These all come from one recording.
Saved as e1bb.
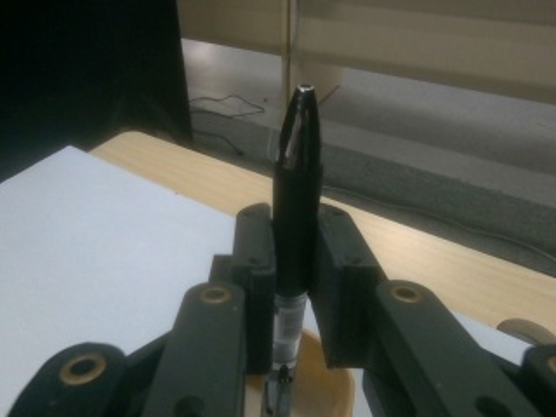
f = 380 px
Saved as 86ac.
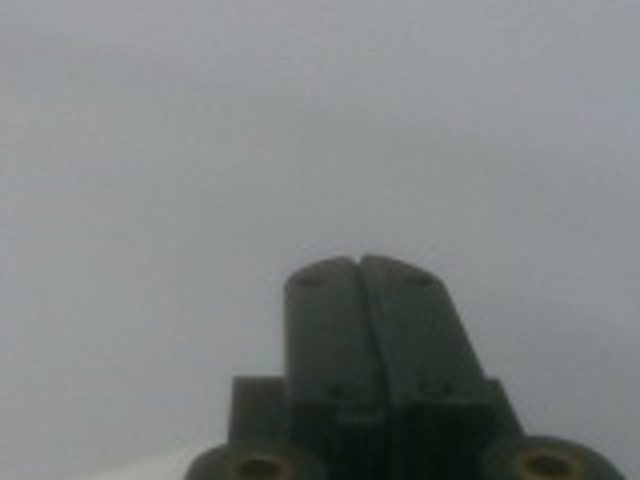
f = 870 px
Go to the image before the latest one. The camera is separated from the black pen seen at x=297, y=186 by 3.4 inches.
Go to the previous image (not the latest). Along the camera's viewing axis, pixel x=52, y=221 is 15.0 inches out.
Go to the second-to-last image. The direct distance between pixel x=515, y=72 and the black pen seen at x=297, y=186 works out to 60.1 inches.
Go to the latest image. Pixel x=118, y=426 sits 6.2 inches from the camera.
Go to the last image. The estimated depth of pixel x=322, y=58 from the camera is 8.2 inches.
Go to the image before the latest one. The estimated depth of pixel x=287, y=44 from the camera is 61.9 inches.
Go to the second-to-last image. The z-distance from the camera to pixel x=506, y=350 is 11.0 inches.
